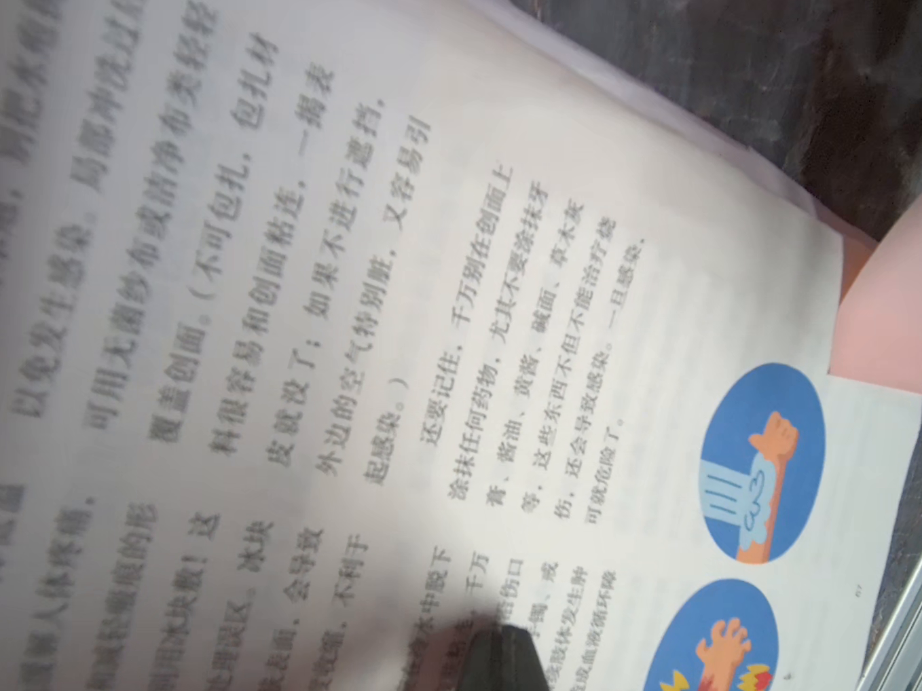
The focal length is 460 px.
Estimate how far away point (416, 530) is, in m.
0.091
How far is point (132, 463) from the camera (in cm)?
7.4
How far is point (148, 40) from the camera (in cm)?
6.7
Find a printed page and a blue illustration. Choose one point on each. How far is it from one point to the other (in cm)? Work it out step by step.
Printed page: pixel (345, 349), depth: about 8.1 cm
Blue illustration: pixel (762, 451), depth: about 12.3 cm
Gap across the image: about 10.0 cm
Depth gap = 12.3 - 8.1 = 4.2 cm
Distance = sqrt(gap across the image^2 + depth gap^2) = sqrt(10.0^2 + 4.2^2) = 10.8 cm
